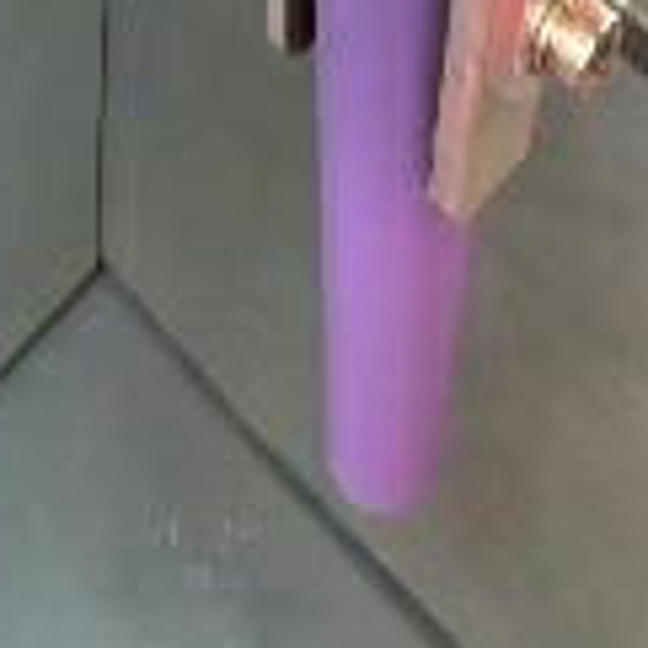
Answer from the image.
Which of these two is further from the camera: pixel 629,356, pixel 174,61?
pixel 174,61
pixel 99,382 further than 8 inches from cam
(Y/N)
Y
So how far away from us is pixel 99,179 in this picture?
approx. 17.7 inches
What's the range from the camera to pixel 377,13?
approx. 5.1 inches
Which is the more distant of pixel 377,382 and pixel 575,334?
pixel 575,334
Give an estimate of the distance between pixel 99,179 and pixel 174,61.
approx. 2.6 inches
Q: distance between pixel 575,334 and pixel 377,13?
approx. 9.5 inches
